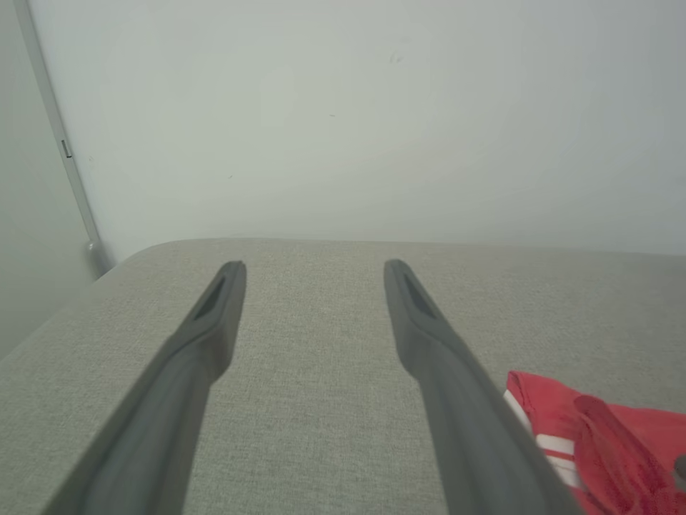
In the actual world, the spot at pixel (78, 226) is how far from the spot at pixel (436, 354)? Report lengths in millimetres. Roughly is fine. Return JSON. -> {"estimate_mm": 910}
what is distance of the spot at pixel (310, 393) to the camera
Report lengths in millimetres. Roughly is fine. Return JSON. -> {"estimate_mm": 270}
Which sits further from the lens, the spot at pixel (11, 188) or the spot at pixel (646, 360)? Return JSON. -> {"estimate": "spot at pixel (11, 188)"}
What distance separates the spot at pixel (662, 323) from the spot at pixel (310, 393)? Report lengths in millimetres. Roughly is fine. Return JSON. -> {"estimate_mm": 345}
Tell me how far it is between the spot at pixel (646, 360) and the spot at pixel (356, 38). Report lengths in millimetres. Roughly is fine. Return JSON. -> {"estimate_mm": 582}
